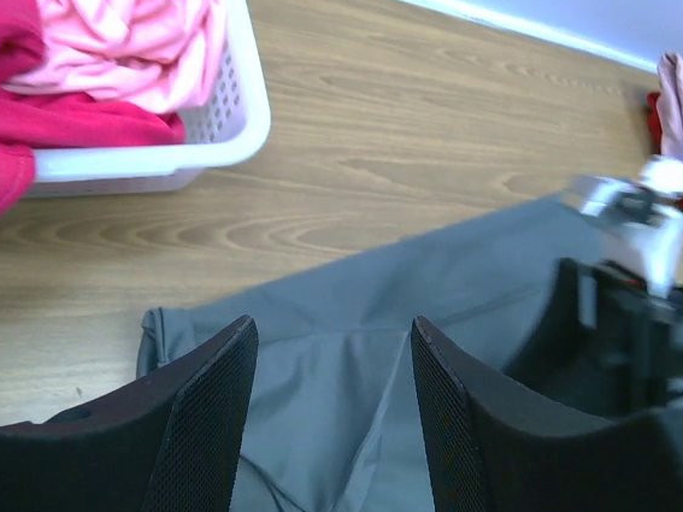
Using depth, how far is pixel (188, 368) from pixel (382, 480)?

28.0 cm

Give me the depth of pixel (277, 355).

33.8 cm

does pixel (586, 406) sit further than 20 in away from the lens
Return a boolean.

false

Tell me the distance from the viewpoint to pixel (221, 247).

35.8 cm

